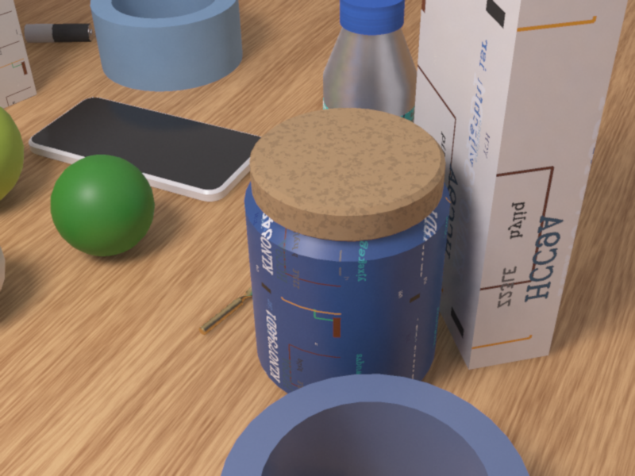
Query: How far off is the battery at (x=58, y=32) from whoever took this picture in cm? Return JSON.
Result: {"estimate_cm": 64.2}
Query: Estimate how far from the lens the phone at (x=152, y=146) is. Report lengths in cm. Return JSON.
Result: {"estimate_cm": 51.2}
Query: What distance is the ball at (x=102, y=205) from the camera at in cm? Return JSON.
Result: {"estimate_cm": 40.7}
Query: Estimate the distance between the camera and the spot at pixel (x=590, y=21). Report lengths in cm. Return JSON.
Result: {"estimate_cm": 27.7}
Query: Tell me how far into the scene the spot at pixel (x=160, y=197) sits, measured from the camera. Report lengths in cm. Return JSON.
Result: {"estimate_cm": 48.3}
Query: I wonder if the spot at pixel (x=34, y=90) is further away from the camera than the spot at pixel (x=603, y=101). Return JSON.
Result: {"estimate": true}
